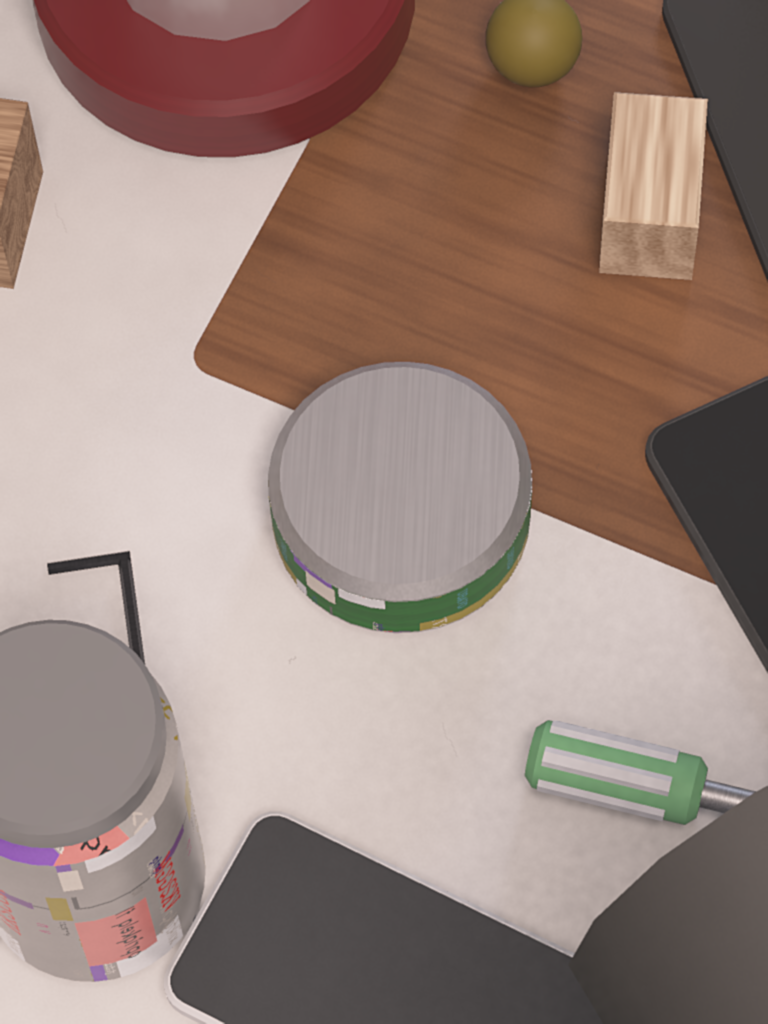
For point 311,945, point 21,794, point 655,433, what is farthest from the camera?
point 655,433

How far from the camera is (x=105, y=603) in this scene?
43.70 inches

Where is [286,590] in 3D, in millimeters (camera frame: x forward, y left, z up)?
(1110, 32, -26)

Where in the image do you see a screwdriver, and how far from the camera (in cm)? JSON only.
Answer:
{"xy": [624, 774], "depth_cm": 105.7}

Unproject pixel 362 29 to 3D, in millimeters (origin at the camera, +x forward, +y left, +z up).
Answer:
(1159, 7, 165)

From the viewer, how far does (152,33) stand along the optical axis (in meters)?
1.16

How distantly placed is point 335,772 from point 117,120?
9.75 inches

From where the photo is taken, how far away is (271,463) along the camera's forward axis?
3.591 ft

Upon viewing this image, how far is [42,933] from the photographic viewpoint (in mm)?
1010

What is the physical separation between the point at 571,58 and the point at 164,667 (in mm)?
257

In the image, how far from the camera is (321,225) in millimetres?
1167

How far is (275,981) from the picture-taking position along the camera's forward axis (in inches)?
41.21

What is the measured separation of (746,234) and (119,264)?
0.705 ft

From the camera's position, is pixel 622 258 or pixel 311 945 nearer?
pixel 311 945

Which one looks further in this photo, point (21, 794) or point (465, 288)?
point (465, 288)

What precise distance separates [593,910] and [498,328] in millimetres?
208

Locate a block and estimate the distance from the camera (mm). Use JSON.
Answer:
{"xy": [653, 186], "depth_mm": 1127}

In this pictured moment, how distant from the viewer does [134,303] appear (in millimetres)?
1156

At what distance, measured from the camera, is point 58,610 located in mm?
1109
